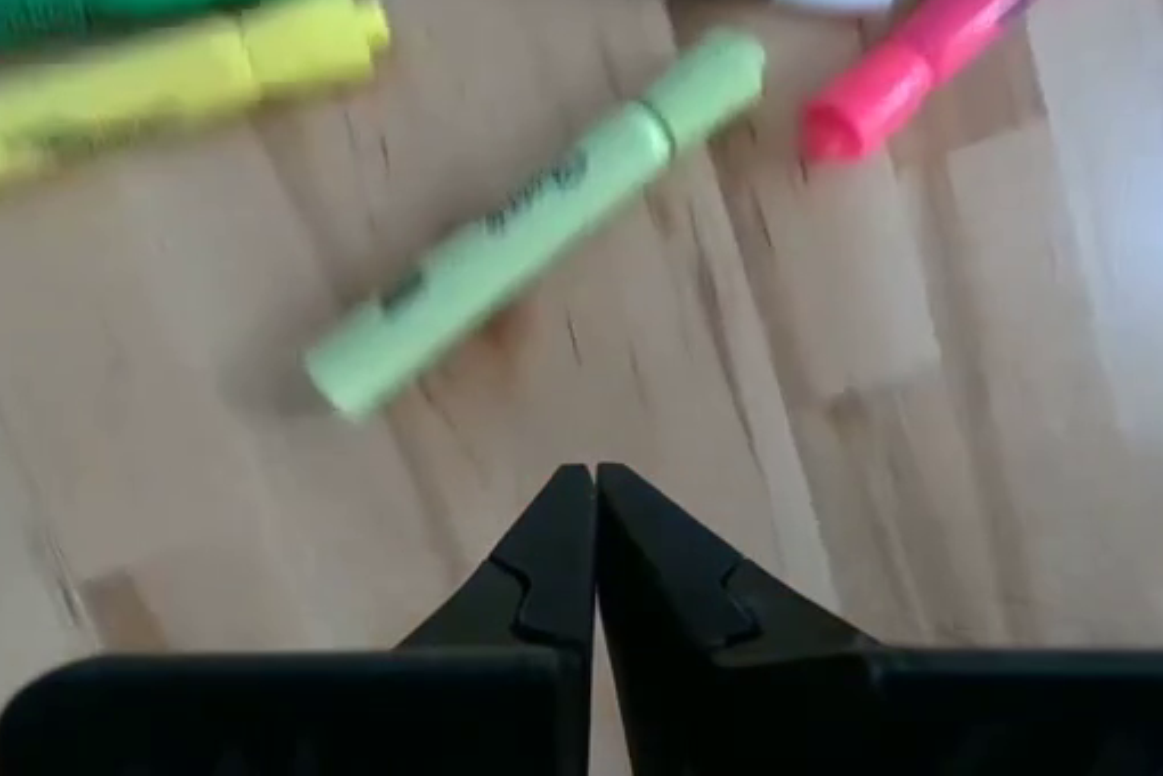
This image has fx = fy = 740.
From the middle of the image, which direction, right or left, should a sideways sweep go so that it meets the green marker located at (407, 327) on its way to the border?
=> left
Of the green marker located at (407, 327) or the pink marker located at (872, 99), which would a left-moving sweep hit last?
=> the green marker
